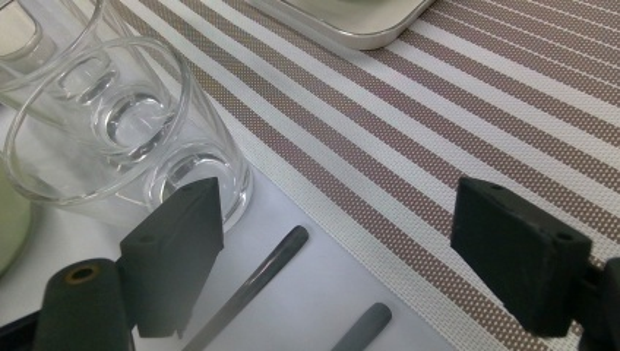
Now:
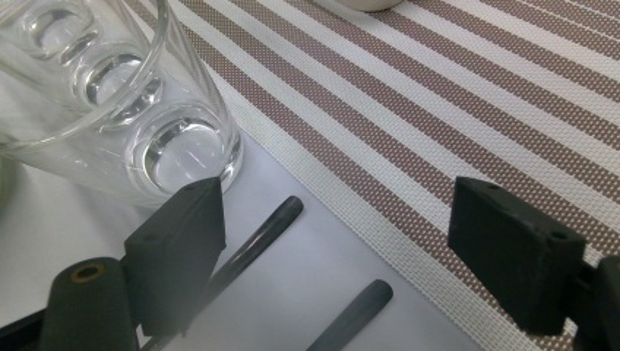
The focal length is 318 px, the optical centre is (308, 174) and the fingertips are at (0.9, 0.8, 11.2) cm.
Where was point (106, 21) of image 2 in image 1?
[122, 63]
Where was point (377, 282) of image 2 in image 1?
[378, 305]
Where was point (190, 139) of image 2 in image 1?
[204, 173]
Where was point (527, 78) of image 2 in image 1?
[510, 110]
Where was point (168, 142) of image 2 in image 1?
[184, 176]
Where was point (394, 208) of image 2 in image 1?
[391, 235]
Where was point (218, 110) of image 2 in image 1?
[226, 145]
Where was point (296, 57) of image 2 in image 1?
[297, 93]
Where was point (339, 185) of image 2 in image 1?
[341, 214]
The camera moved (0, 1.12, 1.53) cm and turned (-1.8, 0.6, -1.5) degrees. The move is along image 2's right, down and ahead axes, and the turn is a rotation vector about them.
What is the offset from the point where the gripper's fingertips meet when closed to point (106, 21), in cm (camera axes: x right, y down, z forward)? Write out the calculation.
In image 1: (122, 63)
Lens distortion: small
Without the rotation = (122, 63) rotated by (1.8, -0.6, 1.5) degrees = (118, 46)
Disparity in y = 46 - 21 = 25 px
Pixels from centre = 46 - 174 = -128 px
Depth = (focal length × move down - pixels from centre × move ahead) / disparity = (318 × 1.12 - (-128) × 1.53) / 25 = (356.16 - (-195.84)) / 25 = 552 / 25 = 22.1 cm
Right of the camera ≈ -14.2 cm
Down from the camera ≈ -10.8 cm
From the fingertips = (right, down, depth) - fingertips = (-14.2, -10.8, 22.1) - (0.9, 0.8, 11.2) = (-15.1, -11.6, 10.9) cm
Between the fingers? no
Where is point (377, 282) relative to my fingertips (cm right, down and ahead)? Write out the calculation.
In image 1: (378, 305)
Lens distortion: small
Without the rotation = (378, 305) rotated by (1.8, -0.6, 1.5) degrees = (370, 295)
Disparity in y = 295 - 282 = 13 px
Pixels from centre = 295 - 174 = 121 px
Depth = (focal length × move down - pixels from centre × move ahead) / disparity = (318 × 1.12 - 121 × 1.53) / 13 = (356.16 - 185.13) / 13 = 171.03 / 13 = 13.2 cm
Right of the camera = (x - centre x) × depth / focal length = (377 - 308) × 13.2 / 318 = 2.9 cm
Down from the camera = (y - centre y) × depth / focal length = (282 - 174) × 13.2 / 318 = 4.5 cm
From the fingertips = (right, down, depth) - fingertips = (2.9, 4.5, 13.2) - (0.9, 0.8, 11.2) = (2.0, 3.7, 2.0) cm
Between the fingers? no
